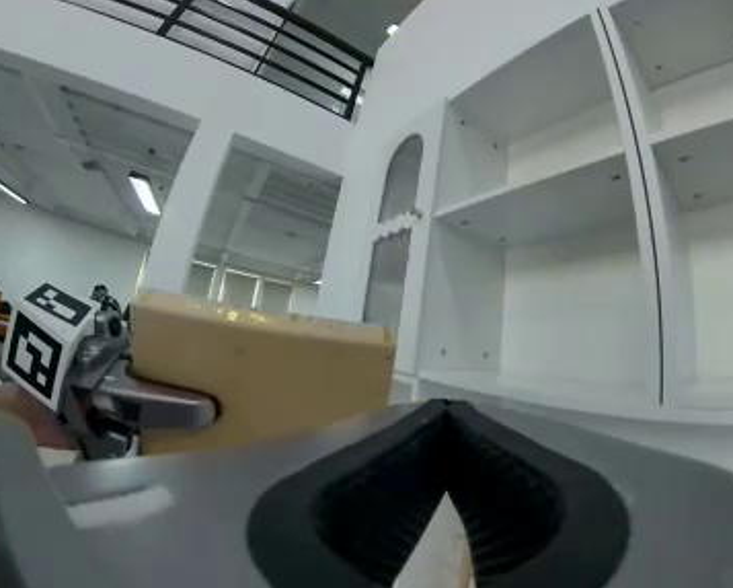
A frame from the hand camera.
If you measured from the camera, would the spot at x=280, y=266 or the spot at x=641, y=432 be closer?
=> the spot at x=641, y=432
quick q: the spot at x=479, y=116 under 150 cm from the cam?
=> yes
From where this photo was taken, how far away is the spot at x=251, y=397? (in centimetres)
=> 25.7 cm
Please report the distance between the lens and the spot at x=666, y=155. (in centimetres)
=> 24.5 cm
What is the direct line distance between the spot at x=251, y=397 and the spot at x=280, y=266? (in centimetres)
=> 536.0 cm
